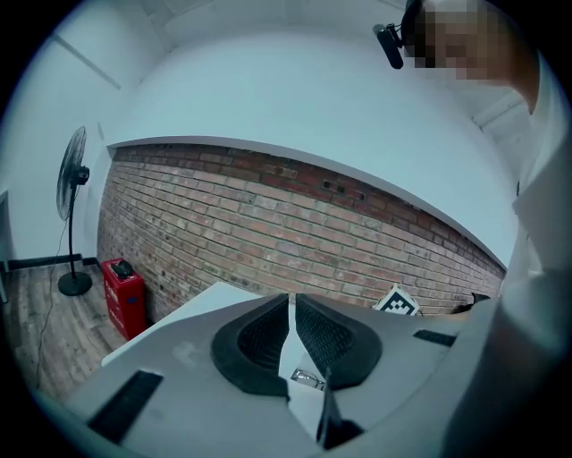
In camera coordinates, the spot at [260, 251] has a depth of 640 millimeters.
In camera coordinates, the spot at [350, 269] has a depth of 619 millimeters.
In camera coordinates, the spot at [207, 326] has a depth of 53 millimeters.
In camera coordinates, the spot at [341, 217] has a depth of 627 millimeters.
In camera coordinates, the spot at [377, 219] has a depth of 617 millimeters.
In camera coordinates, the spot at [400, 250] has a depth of 607 millimeters.
